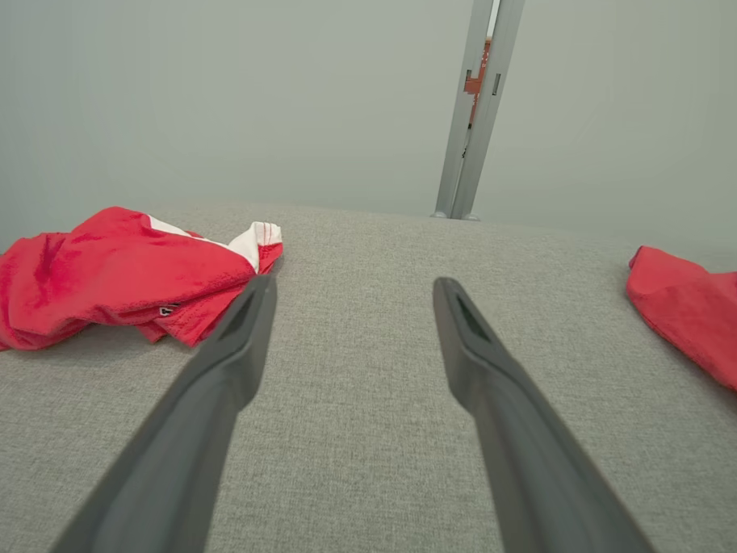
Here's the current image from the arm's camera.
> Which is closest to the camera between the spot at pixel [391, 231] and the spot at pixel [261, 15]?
the spot at pixel [391, 231]
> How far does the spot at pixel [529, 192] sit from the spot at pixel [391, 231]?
0.485 m
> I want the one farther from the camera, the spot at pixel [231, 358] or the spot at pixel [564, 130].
the spot at pixel [564, 130]
